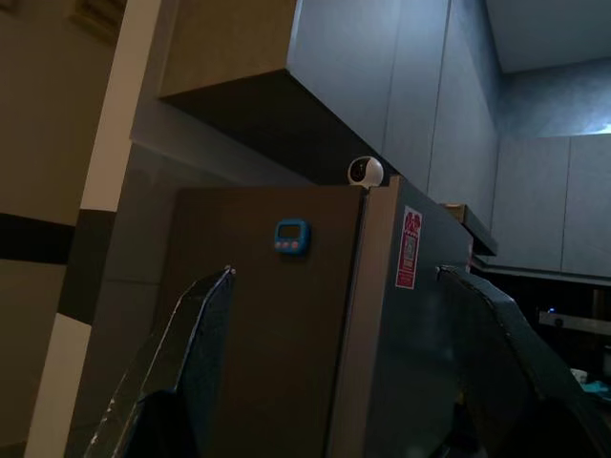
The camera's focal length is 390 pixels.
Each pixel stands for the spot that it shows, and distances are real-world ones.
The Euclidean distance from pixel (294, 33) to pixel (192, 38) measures 30.4 centimetres.
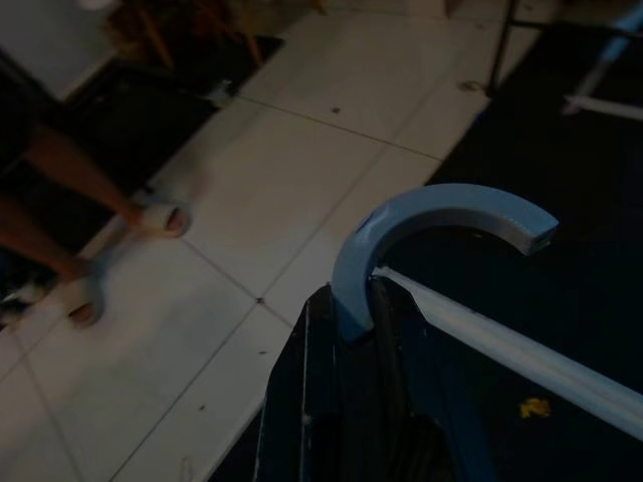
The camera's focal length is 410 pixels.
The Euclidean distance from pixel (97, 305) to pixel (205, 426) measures 55.7 centimetres.
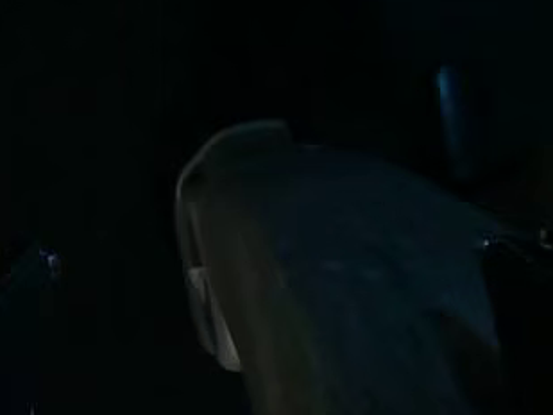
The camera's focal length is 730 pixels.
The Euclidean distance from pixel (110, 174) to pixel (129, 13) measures 12.3 centimetres.
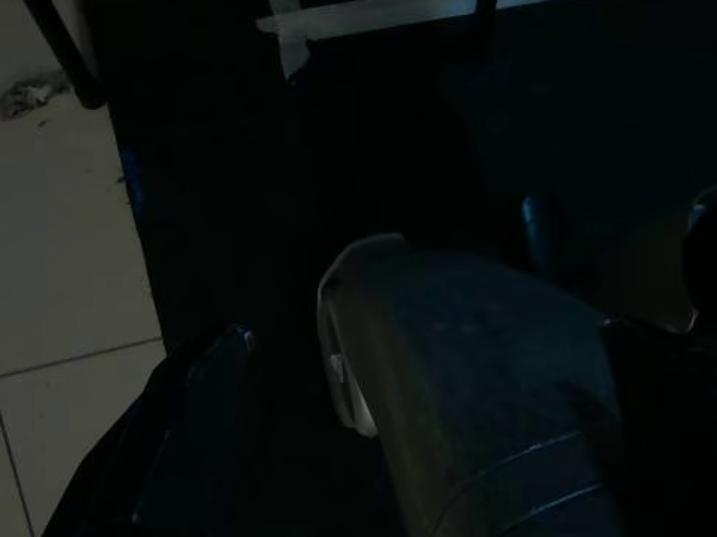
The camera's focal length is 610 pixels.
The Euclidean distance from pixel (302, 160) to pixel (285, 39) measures 11.8 centimetres.
